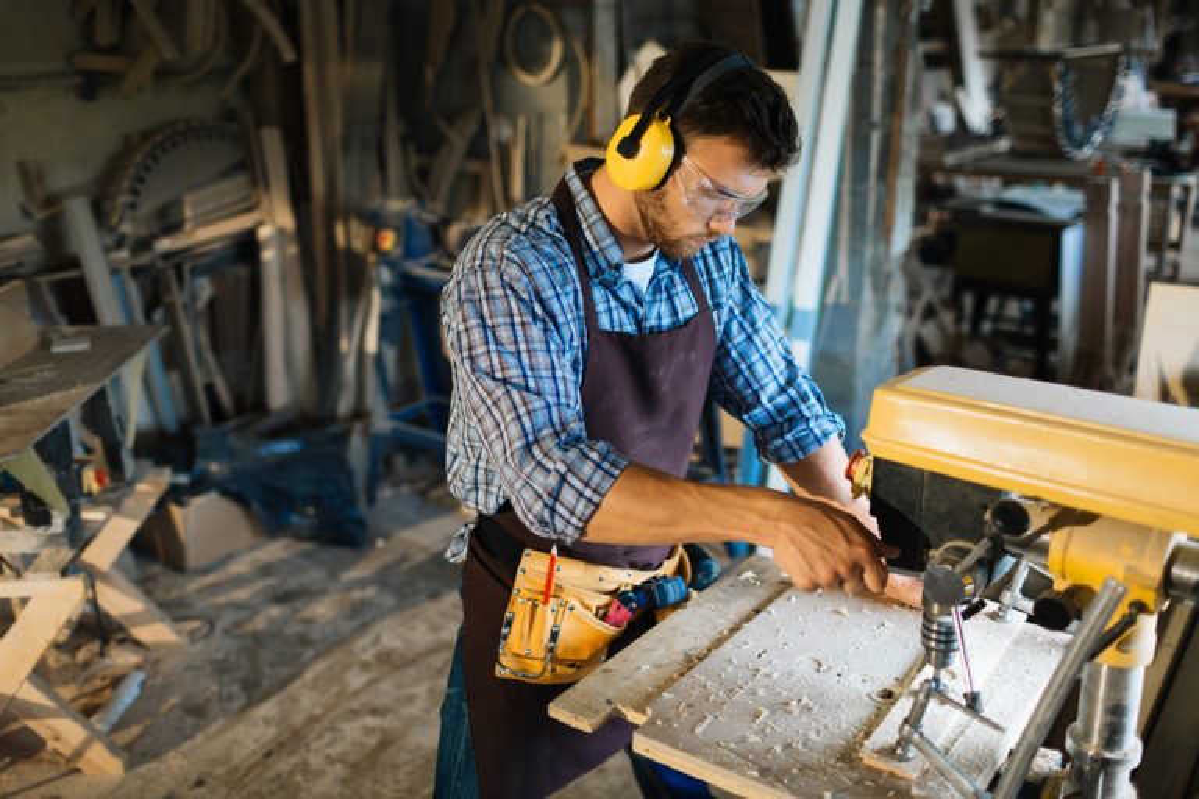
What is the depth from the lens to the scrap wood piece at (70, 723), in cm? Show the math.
Edge pixels: (21, 684), (123, 773)
True span across the view ≈ 34.8 cm
Span in pixels = √((123 − 21)² + (773 − 684)²) = 135 px
Focal length ≈ 1040 px
Distance = focal length × true span ÷ span in pixels = 1040 × 34.8 ÷ 135 = 268.1 cm
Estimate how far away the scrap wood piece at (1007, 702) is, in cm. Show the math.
Edge pixels: (1029, 623), (911, 786)
True span across the view ≈ 25.3 cm
Span in pixels = √((1029 − 911)² + (786 − 623)²) = 201 px
Distance = focal length × true span ÷ span in pixels = 1040 × 25.3 ÷ 201 = 130.9 cm
